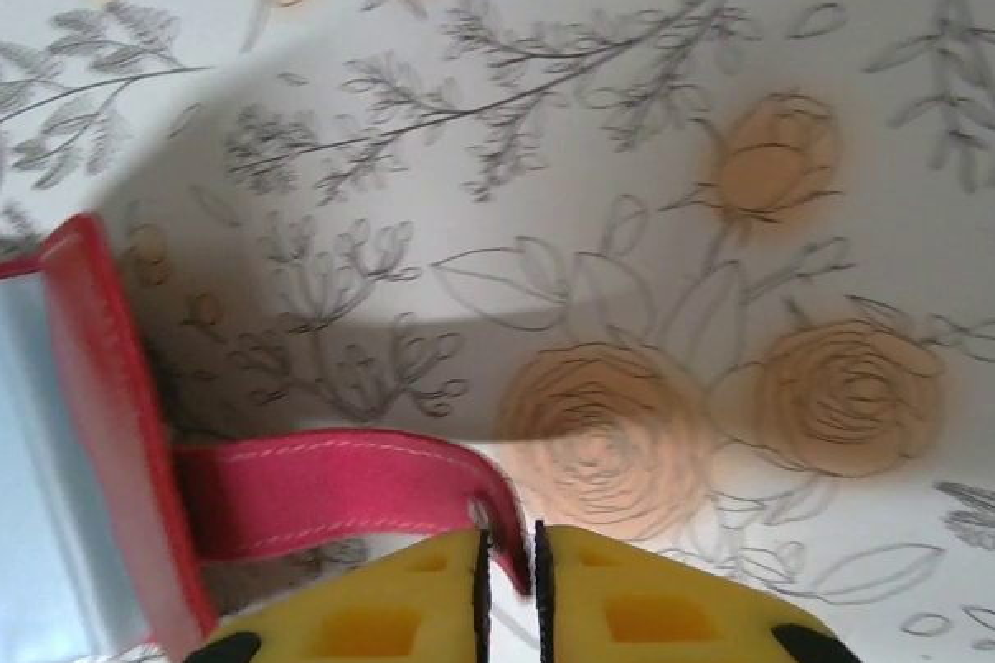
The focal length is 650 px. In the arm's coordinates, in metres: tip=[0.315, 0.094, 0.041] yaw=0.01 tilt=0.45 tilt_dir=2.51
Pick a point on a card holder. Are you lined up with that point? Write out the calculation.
Card holder: pixel (98, 518)
Spot straight below the gripper: (537, 521)
Error right in the picture ≈ -0.111 m
Error up in the picture ≈ -0.022 m
Picture right, in the arm's axes = (cos(yaw), sin(yaw)) = (cos(0.01), sin(0.01)) = (1.000, 0.010)
Picture up, in the arm's axes = (-sin(yaw), cos(yaw)) = (-0.010, 1.000)
Move = error right × picture right + error up × picture up = -0.111 × (1.000, 0.010) + (-0.022) × (-0.010, 1.000) = (-0.111, -0.023) m
New position = tip + move = (0.315, 0.094) + (-0.111, -0.023) = (0.204, 0.071) m
Length of the move = √((-0.111)² + (-0.023)²) = 0.113 m
Lined up (within 0.02 m)? 0.113 ≥ 0.02, so no
